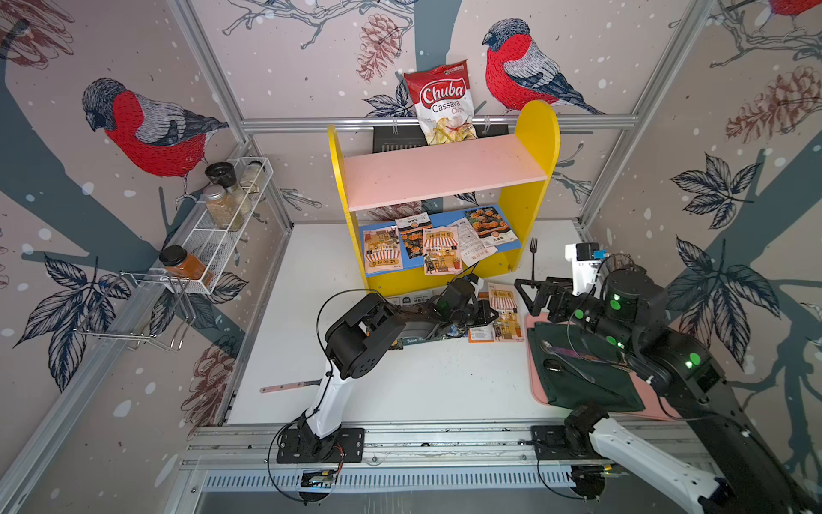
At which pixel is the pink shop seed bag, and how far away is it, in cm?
(442, 256), 94.1 cm
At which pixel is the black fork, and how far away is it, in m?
(534, 242), 1.157 m
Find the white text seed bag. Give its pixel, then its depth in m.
(473, 251), 0.947 m
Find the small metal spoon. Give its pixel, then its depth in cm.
(550, 351), 88.3 cm
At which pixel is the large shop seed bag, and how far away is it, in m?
(383, 246), 0.963 m
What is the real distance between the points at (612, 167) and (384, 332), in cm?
98.7
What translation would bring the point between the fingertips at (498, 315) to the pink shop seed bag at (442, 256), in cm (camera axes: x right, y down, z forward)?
-16.1, -17.3, 3.1
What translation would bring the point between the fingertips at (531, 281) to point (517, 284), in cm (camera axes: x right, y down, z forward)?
-3.9, 0.3, -3.5
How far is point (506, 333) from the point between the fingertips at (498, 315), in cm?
5.6
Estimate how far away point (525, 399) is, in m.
0.809
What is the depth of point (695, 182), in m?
0.772
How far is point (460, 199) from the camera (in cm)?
122.5
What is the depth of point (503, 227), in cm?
101.2
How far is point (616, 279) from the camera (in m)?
0.455
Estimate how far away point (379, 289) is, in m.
1.024
